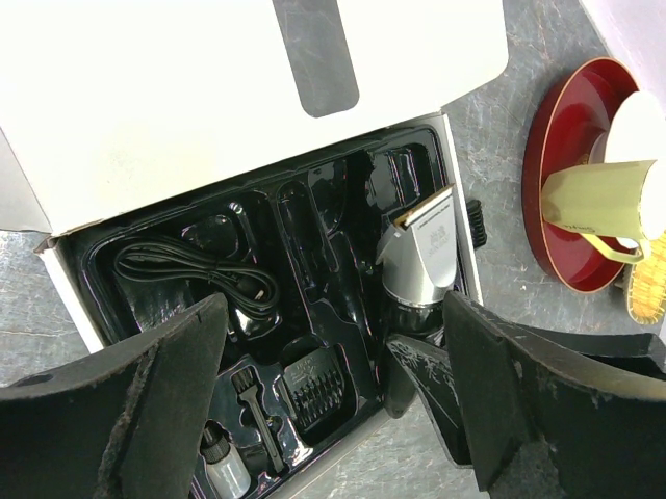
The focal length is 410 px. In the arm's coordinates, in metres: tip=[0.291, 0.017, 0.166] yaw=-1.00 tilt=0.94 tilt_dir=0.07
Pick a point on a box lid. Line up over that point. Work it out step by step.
Box lid: pixel (139, 103)
Where the gripper would land: (223, 266)
Offset right in the image ~ -0.049 m
Offset up in the image ~ 0.086 m
Image right, in the arm's axes = (cos(yaw), sin(yaw)) = (cos(-1.00), sin(-1.00)) = (0.540, -0.841)
Image up, in the arm's axes = (-sin(yaw), cos(yaw)) = (0.841, 0.540)
Move = offset right * image right + offset up * image up = -0.049 * (0.540, -0.841) + 0.086 * (0.841, 0.540) = (0.046, 0.088) m
Target = tip + move = (0.291, 0.017) + (0.046, 0.088) = (0.337, 0.105) m
Length of the move = sqrt(0.046**2 + 0.088**2) = 0.099 m
Already lined up (within 0.02 m)? 0.099 >= 0.02, so no
